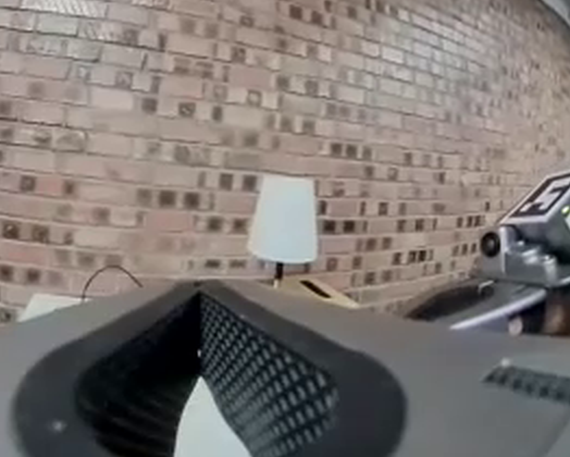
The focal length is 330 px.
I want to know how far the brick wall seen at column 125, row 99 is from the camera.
About 0.704 metres
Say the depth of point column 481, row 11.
About 1.323 metres
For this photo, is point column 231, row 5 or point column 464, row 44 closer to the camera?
Point column 231, row 5
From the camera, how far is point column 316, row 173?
About 1.009 metres
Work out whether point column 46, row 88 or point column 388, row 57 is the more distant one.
Point column 388, row 57
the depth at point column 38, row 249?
About 0.689 metres
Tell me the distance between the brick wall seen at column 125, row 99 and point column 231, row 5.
About 0.417 metres
